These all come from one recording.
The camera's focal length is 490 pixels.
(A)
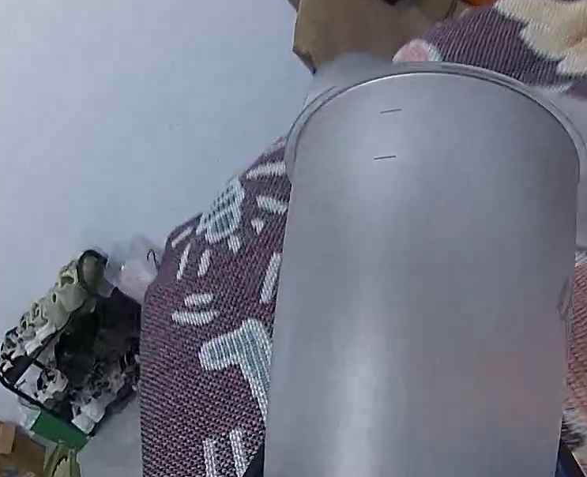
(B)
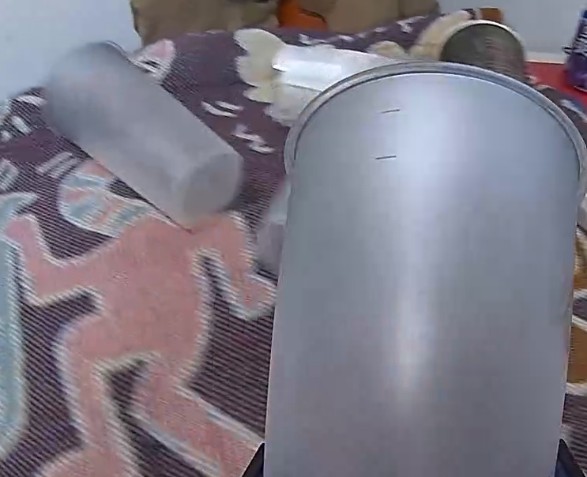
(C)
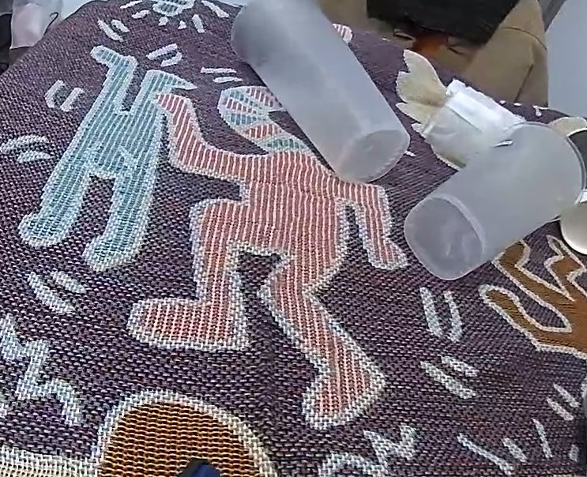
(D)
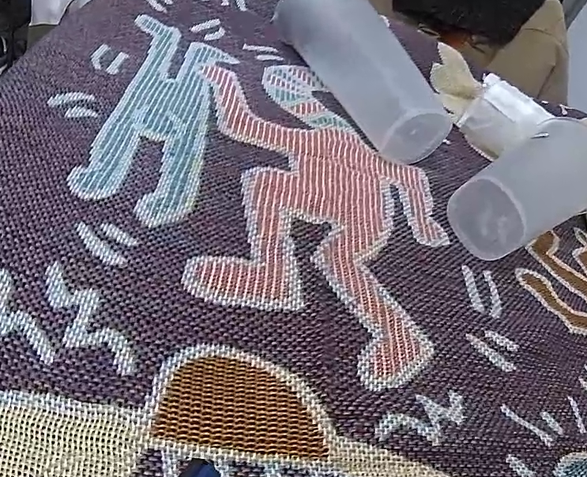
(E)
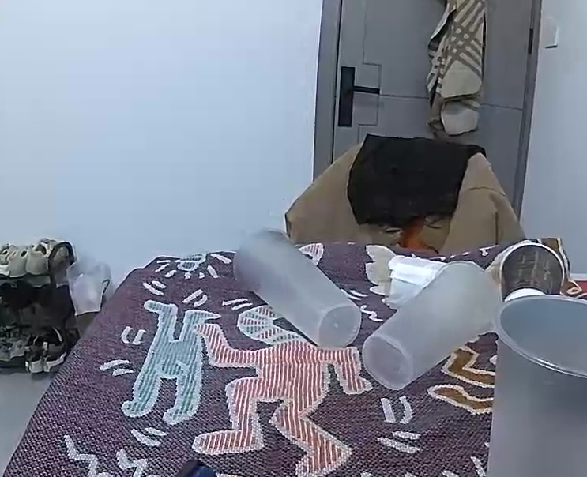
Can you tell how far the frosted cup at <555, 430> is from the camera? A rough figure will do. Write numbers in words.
Eighteen centimetres.
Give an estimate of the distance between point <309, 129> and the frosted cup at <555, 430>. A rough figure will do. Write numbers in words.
One hundred seventy-six centimetres.
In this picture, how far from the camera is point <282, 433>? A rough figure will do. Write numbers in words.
Thirty-six centimetres.
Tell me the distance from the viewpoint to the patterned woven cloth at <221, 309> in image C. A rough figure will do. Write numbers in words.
Twenty-three centimetres.
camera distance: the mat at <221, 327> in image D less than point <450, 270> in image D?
Yep.
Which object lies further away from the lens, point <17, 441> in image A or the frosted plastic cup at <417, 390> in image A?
Point <17, 441> in image A.
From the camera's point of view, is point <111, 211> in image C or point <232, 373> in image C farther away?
Point <111, 211> in image C.
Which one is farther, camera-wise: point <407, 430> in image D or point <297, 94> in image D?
Point <297, 94> in image D.
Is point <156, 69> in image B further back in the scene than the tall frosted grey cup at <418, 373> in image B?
Yep.
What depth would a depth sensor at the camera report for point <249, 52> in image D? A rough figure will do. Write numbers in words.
Forty-one centimetres.
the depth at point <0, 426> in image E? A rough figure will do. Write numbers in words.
One hundred fifty-one centimetres.
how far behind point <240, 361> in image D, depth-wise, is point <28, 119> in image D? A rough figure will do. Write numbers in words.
Five centimetres.
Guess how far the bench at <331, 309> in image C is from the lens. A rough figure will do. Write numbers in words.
Twenty-five centimetres.
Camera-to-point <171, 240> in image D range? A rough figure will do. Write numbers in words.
Twenty-three centimetres.
